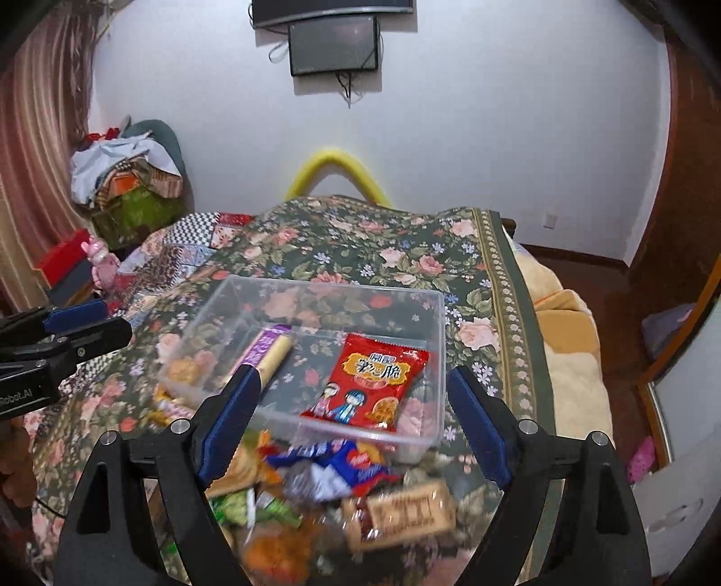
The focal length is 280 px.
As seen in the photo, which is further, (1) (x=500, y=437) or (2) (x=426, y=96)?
(2) (x=426, y=96)

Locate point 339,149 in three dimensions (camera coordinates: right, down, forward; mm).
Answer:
(-63, -734, 1234)

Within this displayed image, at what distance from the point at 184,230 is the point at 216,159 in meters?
0.717

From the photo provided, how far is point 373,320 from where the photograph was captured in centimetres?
31.5

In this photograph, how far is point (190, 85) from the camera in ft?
3.233

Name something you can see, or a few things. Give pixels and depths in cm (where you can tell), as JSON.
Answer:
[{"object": "yellow curved bar", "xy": [338, 162], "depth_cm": 127.0}, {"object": "clear plastic bin", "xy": [440, 361]}, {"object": "purple label", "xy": [260, 349], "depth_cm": 29.4}, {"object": "red noodle snack packet", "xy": [370, 383], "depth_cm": 24.9}]

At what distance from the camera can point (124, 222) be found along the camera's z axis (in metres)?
1.065

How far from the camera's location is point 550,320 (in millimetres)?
305

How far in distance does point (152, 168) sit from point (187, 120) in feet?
1.139

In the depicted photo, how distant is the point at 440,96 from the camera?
3.238 ft

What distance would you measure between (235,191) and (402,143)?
0.949 m

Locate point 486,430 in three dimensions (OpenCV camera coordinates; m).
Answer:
(0.040, 0.040, 0.070)

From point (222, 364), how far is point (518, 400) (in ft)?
1.104

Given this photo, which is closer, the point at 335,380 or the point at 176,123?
the point at 335,380

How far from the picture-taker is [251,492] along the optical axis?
169 millimetres

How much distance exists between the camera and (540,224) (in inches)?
52.38

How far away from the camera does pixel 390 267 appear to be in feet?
1.455

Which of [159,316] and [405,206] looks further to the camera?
[405,206]
